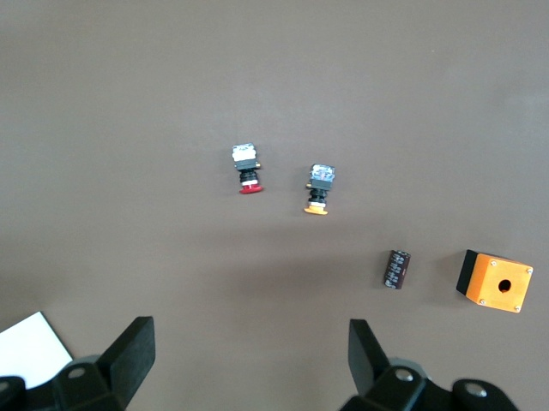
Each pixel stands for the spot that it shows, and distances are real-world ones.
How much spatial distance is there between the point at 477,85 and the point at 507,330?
436mm

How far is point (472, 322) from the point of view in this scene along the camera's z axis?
1.942 feet

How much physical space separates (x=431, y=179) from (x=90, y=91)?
1.927 ft

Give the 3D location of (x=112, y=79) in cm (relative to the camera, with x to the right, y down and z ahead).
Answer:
(-26.9, -21.0, 54.1)

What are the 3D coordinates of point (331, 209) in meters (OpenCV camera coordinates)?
(0.093, 0.004, 0.567)

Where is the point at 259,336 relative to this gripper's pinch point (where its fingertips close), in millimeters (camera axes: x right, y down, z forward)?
(-20, 173, 431)

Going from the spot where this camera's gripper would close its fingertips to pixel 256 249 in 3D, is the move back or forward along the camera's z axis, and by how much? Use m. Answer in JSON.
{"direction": "forward", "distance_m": 0.412}

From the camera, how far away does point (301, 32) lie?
0.53m

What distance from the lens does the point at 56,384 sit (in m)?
0.10

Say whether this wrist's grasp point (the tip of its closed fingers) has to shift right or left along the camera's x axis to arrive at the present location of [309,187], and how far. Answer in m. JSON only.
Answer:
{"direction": "right", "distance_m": 0.064}

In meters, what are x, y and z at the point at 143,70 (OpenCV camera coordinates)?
(-0.218, -0.223, 0.539)

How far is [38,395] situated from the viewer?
0.338ft

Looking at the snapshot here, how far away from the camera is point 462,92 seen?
0.54 m

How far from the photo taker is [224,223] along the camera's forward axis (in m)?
0.57

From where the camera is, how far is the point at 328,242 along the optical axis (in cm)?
57.4

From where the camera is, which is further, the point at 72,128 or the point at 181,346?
the point at 181,346

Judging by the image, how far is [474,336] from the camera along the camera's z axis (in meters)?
0.59

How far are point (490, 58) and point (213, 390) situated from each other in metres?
0.75

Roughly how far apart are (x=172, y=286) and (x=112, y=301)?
11.3 cm

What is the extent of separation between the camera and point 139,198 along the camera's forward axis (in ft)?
1.85

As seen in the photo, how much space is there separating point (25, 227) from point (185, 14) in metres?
0.45

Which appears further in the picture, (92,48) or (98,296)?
(98,296)

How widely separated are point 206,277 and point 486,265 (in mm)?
464

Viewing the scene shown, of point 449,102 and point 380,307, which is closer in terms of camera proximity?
point 449,102

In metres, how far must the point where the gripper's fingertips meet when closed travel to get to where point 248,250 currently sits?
0.41
